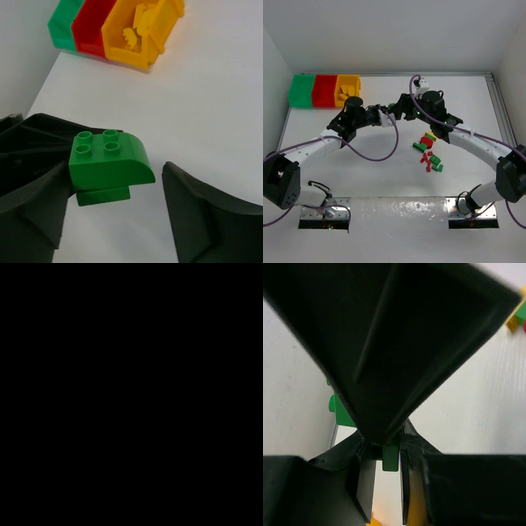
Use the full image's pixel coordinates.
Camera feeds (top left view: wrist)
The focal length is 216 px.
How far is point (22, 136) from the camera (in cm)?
16.2
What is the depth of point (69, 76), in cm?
60.2
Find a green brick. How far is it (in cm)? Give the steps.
Location: (108, 161)
Endpoints: (69, 170), (148, 159)
Size in the image = √((148 - 69)² + (170 - 159)²) = 80 px
Real size ≈ 4.6 cm
Distance from the camera = focal length · real size / size in the image = 216 · 4.6 / 80 = 12.4 cm
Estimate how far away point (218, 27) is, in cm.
39.4
